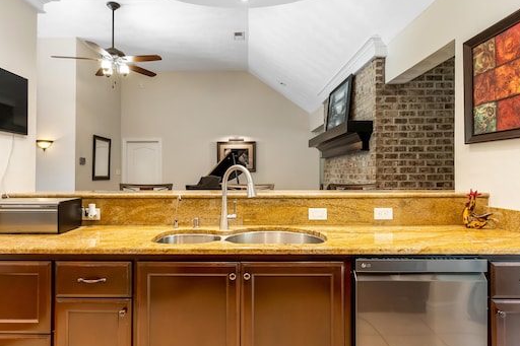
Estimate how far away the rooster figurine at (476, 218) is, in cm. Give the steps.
Endpoints: (476, 190), (476, 229)
Physical size ≈ 22.6 cm
Size in the image = 229 - 190 = 39 px
Focal length ≈ 360 px
Distance from the camera = focal length × physical size / size in the image = 360 × 22.6 / 39 = 208.6 cm
